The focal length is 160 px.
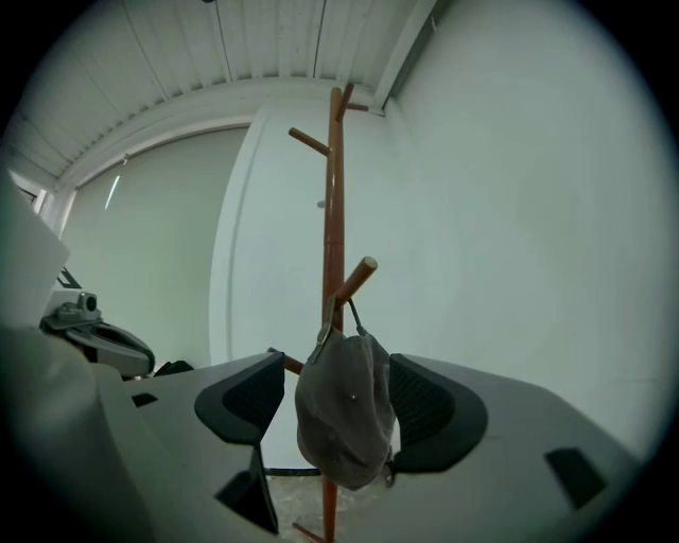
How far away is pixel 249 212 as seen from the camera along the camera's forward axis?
0.77m

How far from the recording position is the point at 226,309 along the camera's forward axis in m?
0.69

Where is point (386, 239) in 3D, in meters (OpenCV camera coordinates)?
(0.244, -0.177, 0.814)

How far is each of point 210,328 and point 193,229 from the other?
2.002 ft

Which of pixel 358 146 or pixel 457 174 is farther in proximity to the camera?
pixel 358 146

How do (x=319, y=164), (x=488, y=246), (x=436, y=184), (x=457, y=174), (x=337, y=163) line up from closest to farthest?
1. (x=337, y=163)
2. (x=488, y=246)
3. (x=457, y=174)
4. (x=436, y=184)
5. (x=319, y=164)

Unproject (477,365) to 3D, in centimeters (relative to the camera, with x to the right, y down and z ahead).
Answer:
(51.8, 34.8, 44.1)

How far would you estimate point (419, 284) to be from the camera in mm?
771

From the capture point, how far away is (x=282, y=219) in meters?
0.78

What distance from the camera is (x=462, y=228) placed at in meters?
0.56

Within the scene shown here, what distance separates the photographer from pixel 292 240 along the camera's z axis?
2.529 ft

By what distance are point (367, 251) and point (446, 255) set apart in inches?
14.57

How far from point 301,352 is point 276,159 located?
109.8 cm

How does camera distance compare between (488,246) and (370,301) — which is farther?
(370,301)

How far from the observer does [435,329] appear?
2.166 feet

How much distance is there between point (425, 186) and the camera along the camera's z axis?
725mm

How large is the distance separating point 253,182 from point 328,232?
0.87 m
